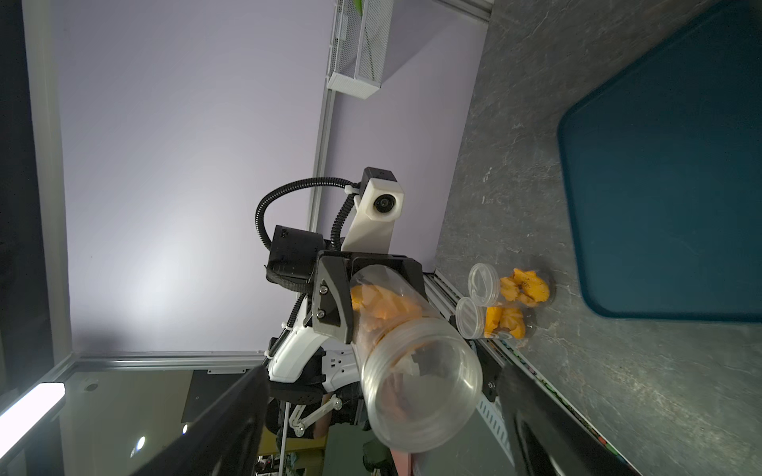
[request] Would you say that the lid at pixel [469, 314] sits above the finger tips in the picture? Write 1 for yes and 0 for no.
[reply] 1
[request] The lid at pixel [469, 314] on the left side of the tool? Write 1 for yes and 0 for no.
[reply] 0
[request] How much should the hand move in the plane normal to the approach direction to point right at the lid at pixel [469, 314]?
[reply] 14cm right; 23cm down
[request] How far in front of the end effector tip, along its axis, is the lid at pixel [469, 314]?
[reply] 28cm
